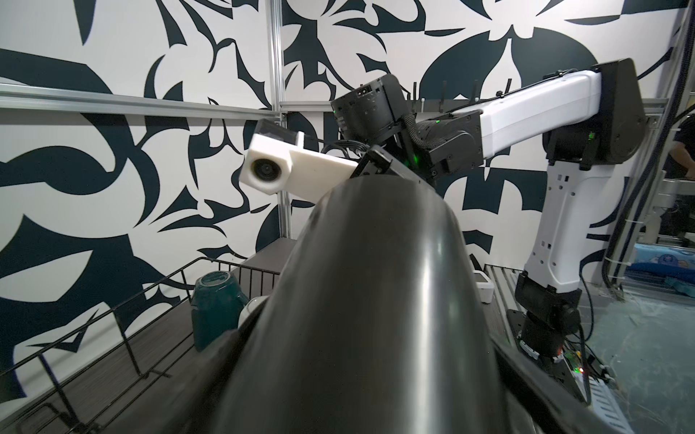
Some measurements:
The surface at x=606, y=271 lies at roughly sixty-four centimetres from the camera.
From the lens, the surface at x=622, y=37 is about fifty-four centimetres away.
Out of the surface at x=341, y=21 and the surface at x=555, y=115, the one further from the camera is the surface at x=341, y=21.
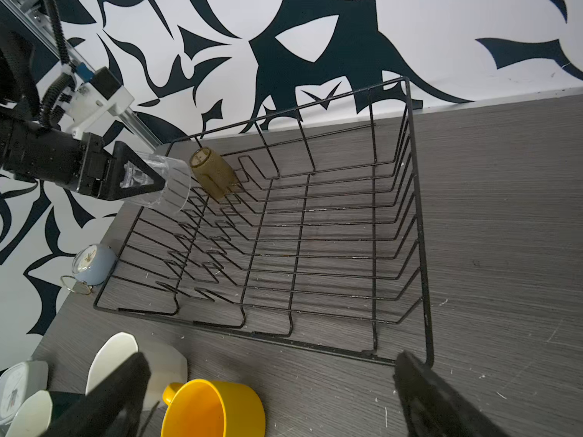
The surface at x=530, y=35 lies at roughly thirty-nine centimetres from the camera.
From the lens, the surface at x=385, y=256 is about thirty-seven centimetres away.
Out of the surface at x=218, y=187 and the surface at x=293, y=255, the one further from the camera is the surface at x=218, y=187.
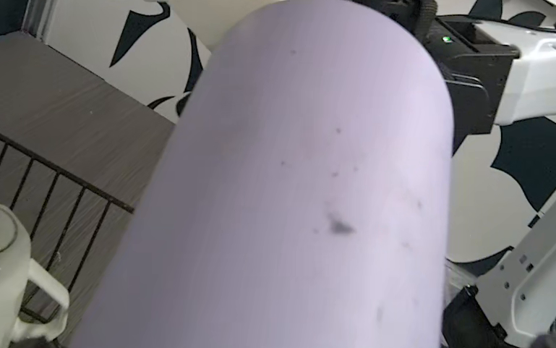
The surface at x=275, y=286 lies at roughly eight centimetres from the camera.
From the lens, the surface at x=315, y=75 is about eleven centimetres away.
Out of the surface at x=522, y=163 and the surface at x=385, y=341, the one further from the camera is the surface at x=522, y=163.
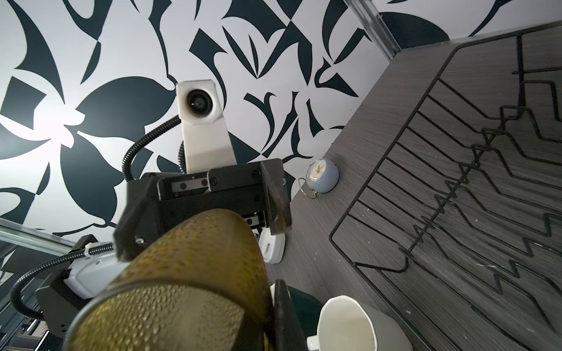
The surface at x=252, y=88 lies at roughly fifty-seven centimetres from the camera.
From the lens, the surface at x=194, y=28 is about forty-nine centimetres away.
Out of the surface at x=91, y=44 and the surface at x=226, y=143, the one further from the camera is the surface at x=91, y=44.
